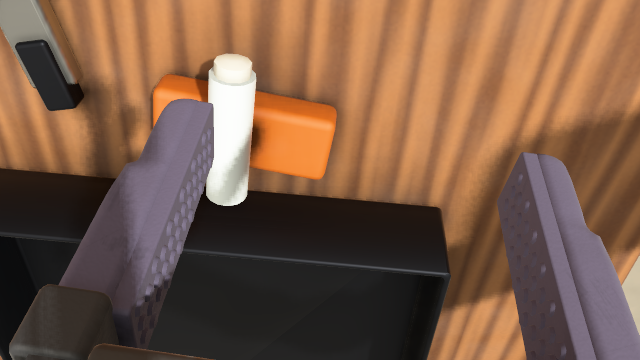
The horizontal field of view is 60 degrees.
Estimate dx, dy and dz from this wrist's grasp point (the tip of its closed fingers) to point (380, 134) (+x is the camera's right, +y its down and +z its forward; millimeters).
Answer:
(33, -26, 262)

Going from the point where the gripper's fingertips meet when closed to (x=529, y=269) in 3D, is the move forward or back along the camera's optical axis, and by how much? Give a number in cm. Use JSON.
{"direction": "back", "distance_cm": 1.9}

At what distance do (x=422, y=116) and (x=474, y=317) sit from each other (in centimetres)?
22.2

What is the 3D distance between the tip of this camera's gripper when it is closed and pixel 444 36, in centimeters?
23.9

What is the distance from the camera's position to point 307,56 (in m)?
0.359

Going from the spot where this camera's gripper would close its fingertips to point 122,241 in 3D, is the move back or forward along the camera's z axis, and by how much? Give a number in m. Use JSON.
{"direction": "back", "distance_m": 0.038}

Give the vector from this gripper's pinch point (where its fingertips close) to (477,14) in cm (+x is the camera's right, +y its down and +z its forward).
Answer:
(8.5, -9.3, 20.4)

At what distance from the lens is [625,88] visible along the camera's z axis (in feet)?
1.167

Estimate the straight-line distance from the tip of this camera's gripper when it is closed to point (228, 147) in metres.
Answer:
0.222

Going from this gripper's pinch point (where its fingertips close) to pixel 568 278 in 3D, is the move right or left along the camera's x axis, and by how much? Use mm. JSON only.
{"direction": "right", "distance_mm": 35}

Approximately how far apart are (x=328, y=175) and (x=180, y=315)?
0.732 ft

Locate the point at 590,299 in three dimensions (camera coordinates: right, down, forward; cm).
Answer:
(4.6, 2.0, 9.5)

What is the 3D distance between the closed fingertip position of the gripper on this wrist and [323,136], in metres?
0.234

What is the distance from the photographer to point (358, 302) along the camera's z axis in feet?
1.636

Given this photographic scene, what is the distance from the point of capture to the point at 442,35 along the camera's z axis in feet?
1.126

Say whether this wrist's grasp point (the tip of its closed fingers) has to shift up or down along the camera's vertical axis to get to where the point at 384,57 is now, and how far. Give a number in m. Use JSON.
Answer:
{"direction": "up", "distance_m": 0.072}

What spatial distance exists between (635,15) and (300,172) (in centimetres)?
22.6

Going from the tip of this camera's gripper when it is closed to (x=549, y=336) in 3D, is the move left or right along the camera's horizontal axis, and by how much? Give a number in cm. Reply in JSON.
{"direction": "right", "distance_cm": 3.0}

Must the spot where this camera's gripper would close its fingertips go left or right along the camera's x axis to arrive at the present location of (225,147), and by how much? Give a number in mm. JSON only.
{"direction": "left", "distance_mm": 68}

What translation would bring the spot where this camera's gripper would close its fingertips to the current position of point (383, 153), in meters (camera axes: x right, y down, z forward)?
(0.036, -0.013, 0.272)
